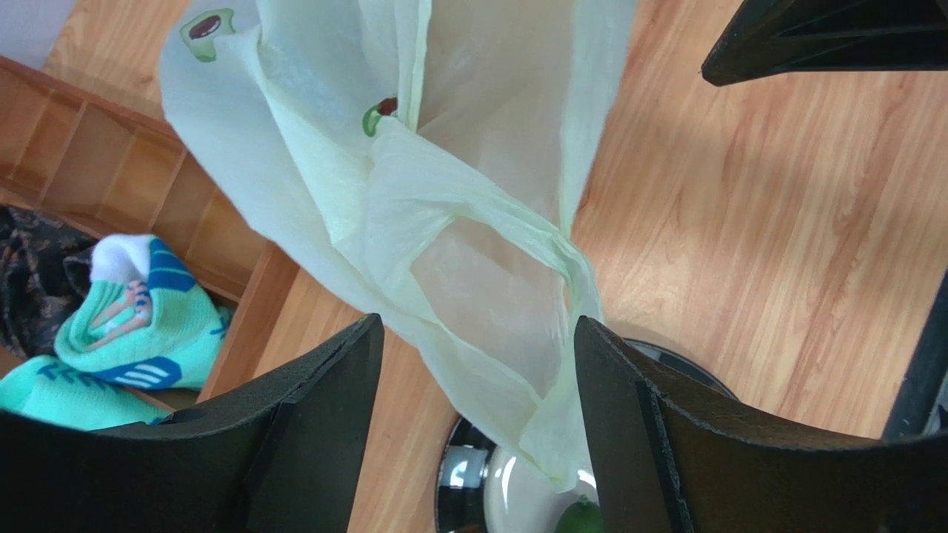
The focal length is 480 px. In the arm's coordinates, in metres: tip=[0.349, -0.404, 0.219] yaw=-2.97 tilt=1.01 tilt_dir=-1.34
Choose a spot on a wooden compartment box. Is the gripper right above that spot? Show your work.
Wooden compartment box: pixel (100, 167)
Where the gripper would land: (507, 333)
Offset right in the image ≈ -0.313 m
Offset up in the image ≈ 0.125 m
Image right, in the arm's axes = (cos(yaw), sin(yaw)) = (cos(-2.97), sin(-2.97)) = (-0.985, -0.171)
Image up, in the arm's axes = (-sin(yaw), cos(yaw)) = (0.171, -0.985)
Move = offset right × image right + offset up × image up = -0.313 × (-0.985, -0.171) + 0.125 × (0.171, -0.985) = (0.330, -0.070) m
Target = tip + move = (0.349, -0.404) + (0.330, -0.070) = (0.679, -0.474) m
Distance to move = √(0.330² + (-0.070)²) = 0.337 m
Lined up (within 0.02 m)? 0.337 ≥ 0.02, so no
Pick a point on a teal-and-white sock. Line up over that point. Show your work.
Teal-and-white sock: pixel (156, 357)
Where the gripper would land: (507, 333)
Offset right in the image ≈ -0.222 m
Offset up in the image ≈ -0.016 m
Image right, in the arm's axes = (cos(yaw), sin(yaw)) = (cos(-2.97), sin(-2.97)) = (-0.985, -0.171)
Image up, in the arm's axes = (-sin(yaw), cos(yaw)) = (0.171, -0.985)
Move = offset right × image right + offset up × image up = -0.222 × (-0.985, -0.171) + (-0.016) × (0.171, -0.985) = (0.216, 0.054) m
Target = tip + move = (0.349, -0.404) + (0.216, 0.054) = (0.565, -0.350) m
Distance to move = √(0.216² + 0.054²) = 0.223 m
Lined up before the move (within 0.02 m)? 0.223 ≥ 0.02, so no
